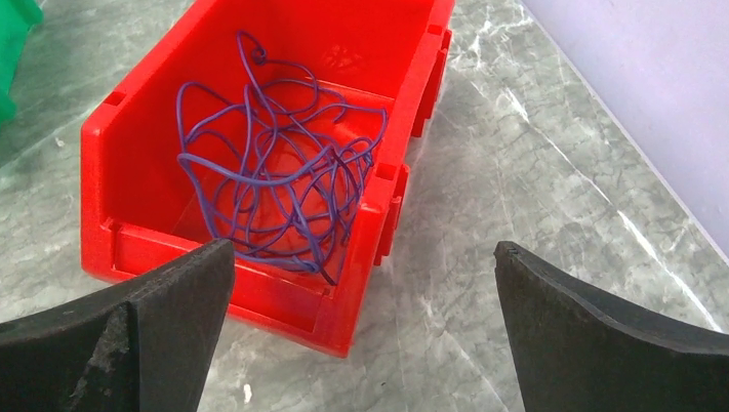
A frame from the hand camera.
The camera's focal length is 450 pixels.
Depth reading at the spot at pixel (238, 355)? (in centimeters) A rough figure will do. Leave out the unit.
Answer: 21
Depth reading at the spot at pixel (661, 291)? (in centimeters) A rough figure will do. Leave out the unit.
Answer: 23
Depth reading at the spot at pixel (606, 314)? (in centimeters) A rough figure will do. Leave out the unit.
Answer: 8
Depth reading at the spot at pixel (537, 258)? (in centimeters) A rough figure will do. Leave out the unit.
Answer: 12
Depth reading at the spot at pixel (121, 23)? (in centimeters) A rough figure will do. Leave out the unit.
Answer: 32
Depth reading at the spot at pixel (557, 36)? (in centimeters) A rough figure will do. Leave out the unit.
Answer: 37
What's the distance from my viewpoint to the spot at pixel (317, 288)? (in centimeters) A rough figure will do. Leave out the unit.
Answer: 17
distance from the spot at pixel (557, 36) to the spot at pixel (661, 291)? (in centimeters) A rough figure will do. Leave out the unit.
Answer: 24
